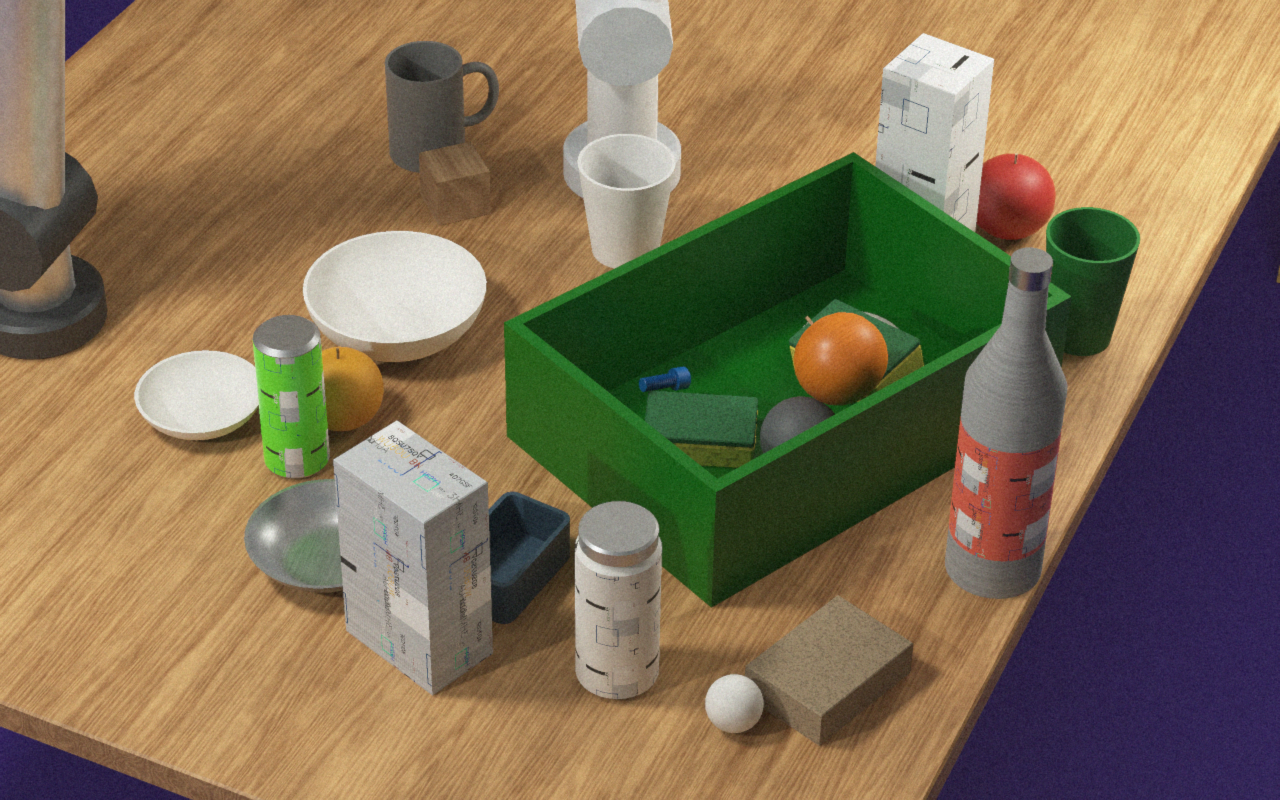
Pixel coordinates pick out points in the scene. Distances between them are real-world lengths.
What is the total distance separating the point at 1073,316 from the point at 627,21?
1.516ft

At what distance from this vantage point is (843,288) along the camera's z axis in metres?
2.504

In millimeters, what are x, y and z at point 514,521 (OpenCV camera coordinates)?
(-99, 96, 2254)

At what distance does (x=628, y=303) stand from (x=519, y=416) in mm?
132

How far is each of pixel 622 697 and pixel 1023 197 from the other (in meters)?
0.668

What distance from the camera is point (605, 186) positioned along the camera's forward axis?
2.458m

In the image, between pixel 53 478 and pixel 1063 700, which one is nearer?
pixel 53 478

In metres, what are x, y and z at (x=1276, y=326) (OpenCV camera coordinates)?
(0.811, -0.094, 3.629)

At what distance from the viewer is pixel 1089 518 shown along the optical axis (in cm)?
334.6

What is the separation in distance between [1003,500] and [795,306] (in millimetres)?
399

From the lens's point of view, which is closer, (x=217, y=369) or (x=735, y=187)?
(x=217, y=369)

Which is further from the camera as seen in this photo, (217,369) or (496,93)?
(496,93)

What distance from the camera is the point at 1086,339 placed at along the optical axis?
7.957 feet

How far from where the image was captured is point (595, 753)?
2.080 m

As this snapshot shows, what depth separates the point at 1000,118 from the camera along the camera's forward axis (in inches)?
106.86

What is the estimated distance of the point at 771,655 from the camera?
6.934ft

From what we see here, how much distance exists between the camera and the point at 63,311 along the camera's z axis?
241.4 centimetres
